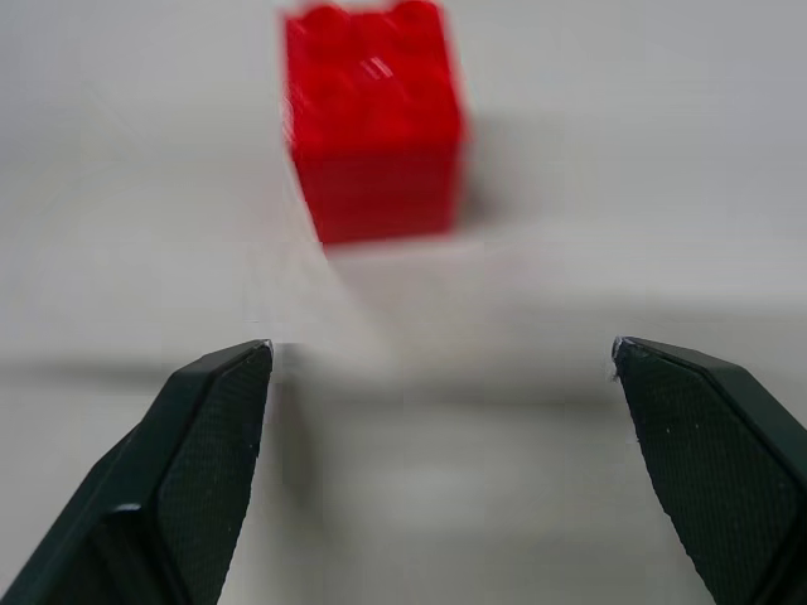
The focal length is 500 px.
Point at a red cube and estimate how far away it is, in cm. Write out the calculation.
Position in the image: (372, 116)
Opposite edges: (287, 130), (461, 108)
Size in the image = √((461 - 287)² + (130 - 108)²) = 175 px
True size ≈ 3.0 cm
Depth = focal length × true size / size in the image = 500 × 3.0 / 175 = 8.6 cm
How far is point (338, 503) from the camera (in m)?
0.10
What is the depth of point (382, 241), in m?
0.11
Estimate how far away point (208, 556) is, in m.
0.07
